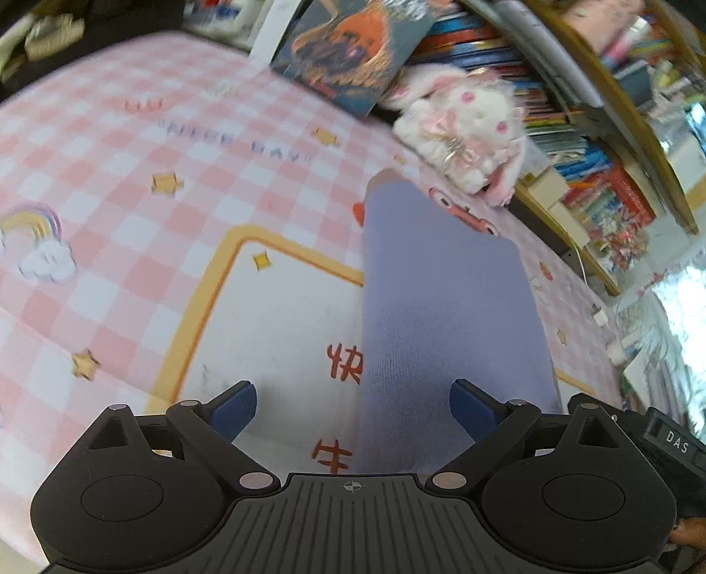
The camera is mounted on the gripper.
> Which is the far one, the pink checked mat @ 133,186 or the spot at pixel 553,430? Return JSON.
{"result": "pink checked mat @ 133,186"}
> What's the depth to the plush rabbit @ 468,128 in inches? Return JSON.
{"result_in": 14.9}
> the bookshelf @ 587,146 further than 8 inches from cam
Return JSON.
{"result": true}
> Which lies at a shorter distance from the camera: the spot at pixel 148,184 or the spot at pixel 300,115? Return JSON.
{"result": "spot at pixel 148,184"}
